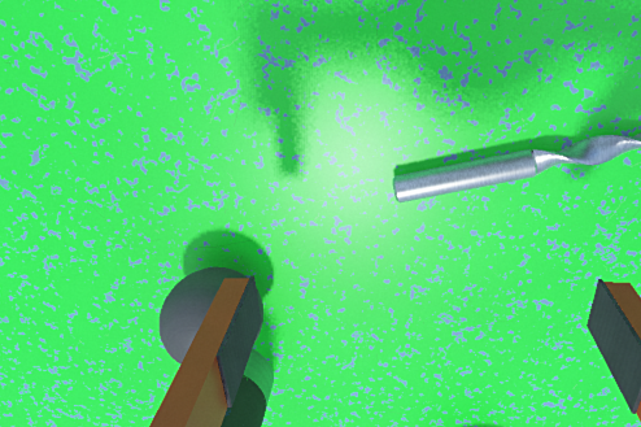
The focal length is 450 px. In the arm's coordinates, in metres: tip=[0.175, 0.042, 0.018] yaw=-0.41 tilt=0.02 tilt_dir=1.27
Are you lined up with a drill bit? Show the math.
Drill bit: pixel (543, 160)
Spot straight below the gripper: (415, 208)
Offset right in the picture ≈ 0.045 m
Offset up in the picture ≈ 0.025 m
Picture right, in the arm's axes = (cos(yaw), sin(yaw)) = (cos(-0.41), sin(-0.41)) = (0.917, -0.399)
Picture up, in the arm's axes = (-sin(yaw), cos(yaw)) = (0.399, 0.917)
Move = offset right × picture right + offset up × picture up = 0.045 × (0.917, -0.399) + 0.025 × (0.399, 0.917) = (0.051, 0.005) m
Target = tip + move = (0.175, 0.042) + (0.051, 0.005) = (0.226, 0.047) m
Length of the move = √(0.051² + 0.005²) = 0.051 m
Lined up (within 0.02 m)? 0.051 ≥ 0.02, so no
